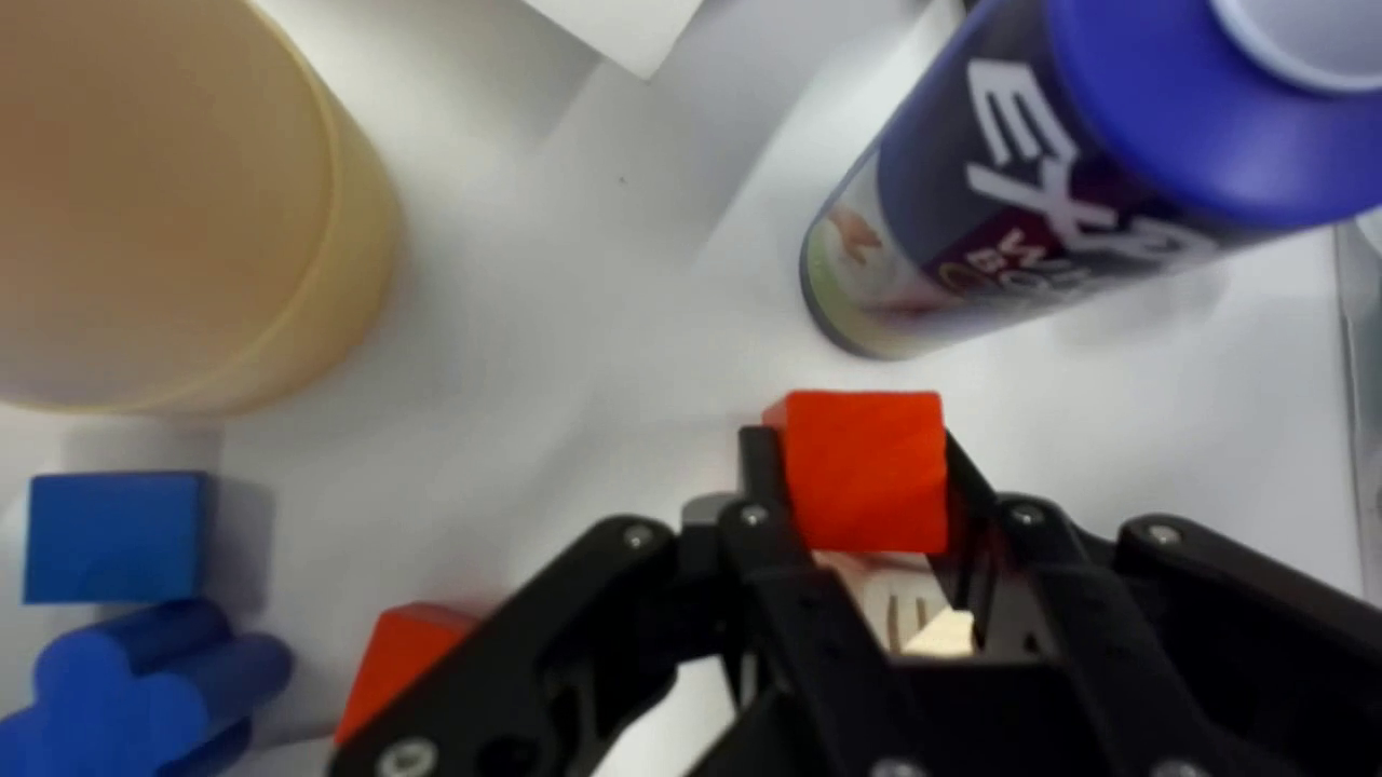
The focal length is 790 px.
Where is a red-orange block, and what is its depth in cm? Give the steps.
Pixel: (861, 438)
Edge pixels: (786, 472), (946, 472)
Apparent span = 946 - 786 = 160 px
True span: about 2.9 cm
Depth = focal length * true span / apparent span = 790 * 2.9 / 160 = 14.3 cm
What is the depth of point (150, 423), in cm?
20.2
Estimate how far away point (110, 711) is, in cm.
15.8
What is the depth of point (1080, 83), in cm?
8.4
